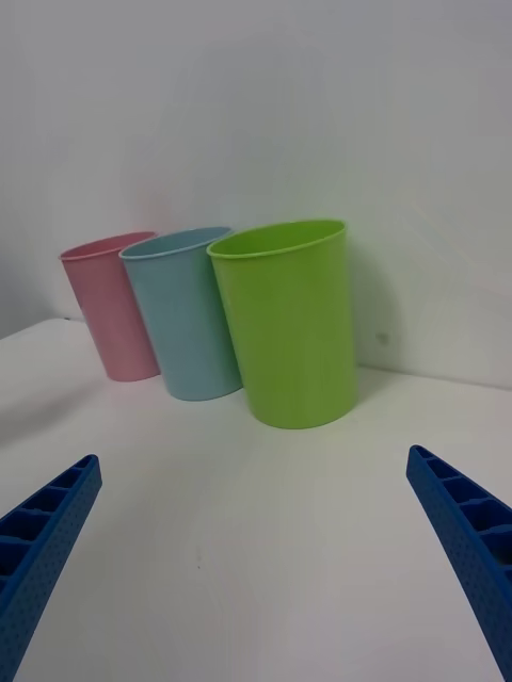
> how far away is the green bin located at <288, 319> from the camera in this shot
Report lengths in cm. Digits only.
45.1
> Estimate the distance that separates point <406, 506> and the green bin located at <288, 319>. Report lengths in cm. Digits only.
21.5
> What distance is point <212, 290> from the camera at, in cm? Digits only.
54.6
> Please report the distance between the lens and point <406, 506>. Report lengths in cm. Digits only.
38.0
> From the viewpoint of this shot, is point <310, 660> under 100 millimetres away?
No.
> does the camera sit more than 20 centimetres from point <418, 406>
Yes.
